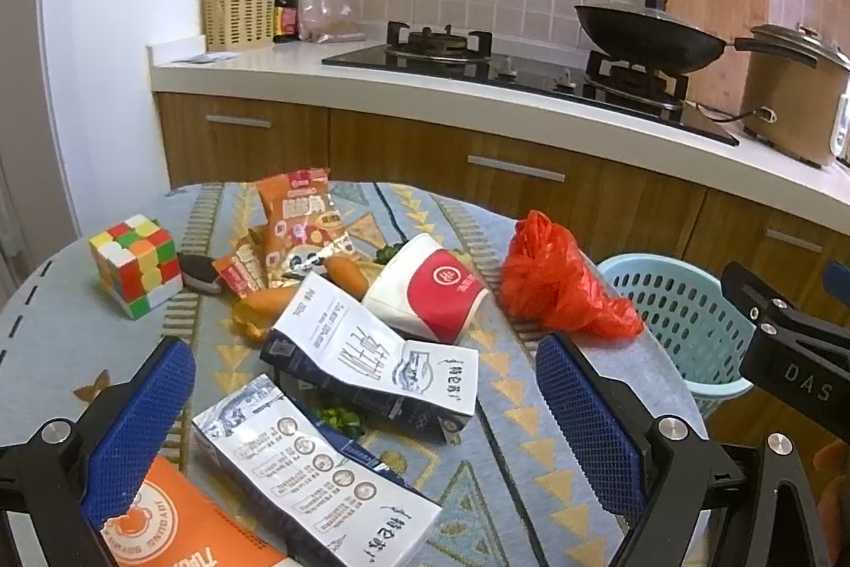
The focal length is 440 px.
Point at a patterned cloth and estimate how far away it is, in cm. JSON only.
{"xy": [522, 542], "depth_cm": 18.4}
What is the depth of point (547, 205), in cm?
60.9
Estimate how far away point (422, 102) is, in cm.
60.1
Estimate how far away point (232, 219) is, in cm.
45.2
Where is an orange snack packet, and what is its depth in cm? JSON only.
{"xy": [304, 224], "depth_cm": 37.2}
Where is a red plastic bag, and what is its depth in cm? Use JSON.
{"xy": [550, 285], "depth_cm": 31.8}
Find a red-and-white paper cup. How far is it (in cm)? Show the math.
Location: (427, 294)
Endpoints: (387, 264), (468, 324)
Apparent size = sqrt((468 - 387)^2 + (324 - 264)^2) = 101 px
True size ≈ 7.4 cm
Distance = focal length * true size / apparent size = 440 * 7.4 / 101 = 32.2 cm
